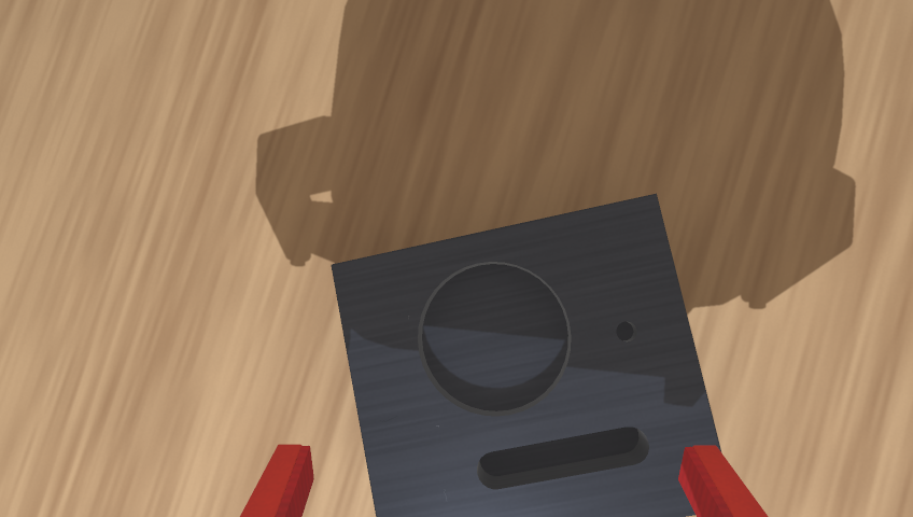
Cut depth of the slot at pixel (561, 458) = 1.2 centimeters
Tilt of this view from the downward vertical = 8°
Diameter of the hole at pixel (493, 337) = 4.3 centimeters
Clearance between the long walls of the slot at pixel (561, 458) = 1.0 centimeters
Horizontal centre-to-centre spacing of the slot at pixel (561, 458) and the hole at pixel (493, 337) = 3.7 centimeters
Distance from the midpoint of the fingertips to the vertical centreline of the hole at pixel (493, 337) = 2.7 centimeters
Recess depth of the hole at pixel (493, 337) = 0.8 centimeters
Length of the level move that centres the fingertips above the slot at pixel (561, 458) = 1.8 centimeters
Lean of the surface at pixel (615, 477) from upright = 90°
